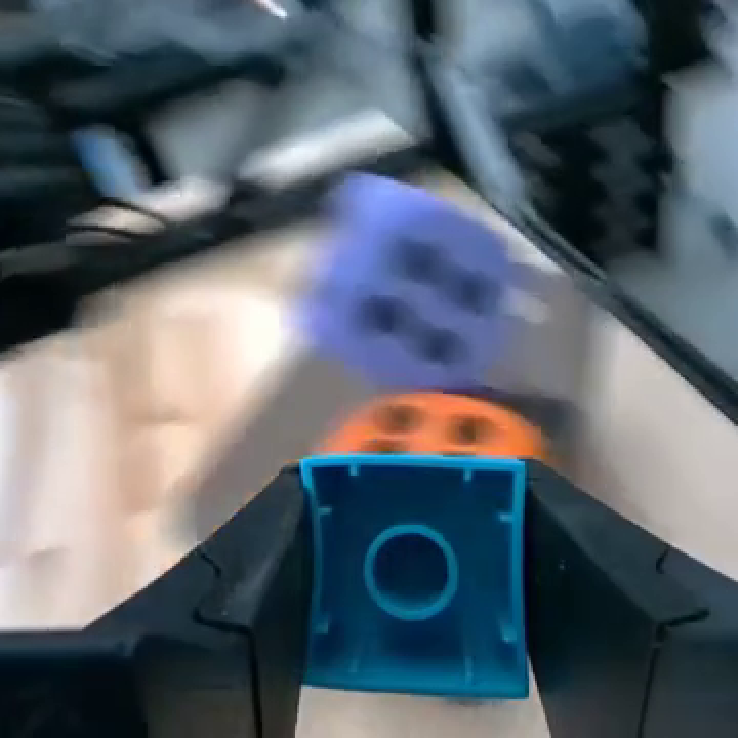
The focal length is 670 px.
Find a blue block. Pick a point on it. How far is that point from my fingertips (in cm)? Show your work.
Where the fingertips would meet: pixel (412, 492), depth ≈ 11.0 cm
Blue block: pixel (419, 622), depth ≈ 9.1 cm
Ahead = object depth - fingertip depth = 9.1 - 11.0 = -1.9 cm
Right of the fingertips ≈ -0.1 cm
Down from the fingertips ≈ 1.5 cm
Distance = sqrt(ahead^2 + right^2 + down^2) = sqrt((-1.9)^2 + (-0.1)^2 + 1.5^2) = 2.4 cm
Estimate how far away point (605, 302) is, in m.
0.428
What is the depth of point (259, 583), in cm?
6.7
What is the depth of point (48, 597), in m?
0.355
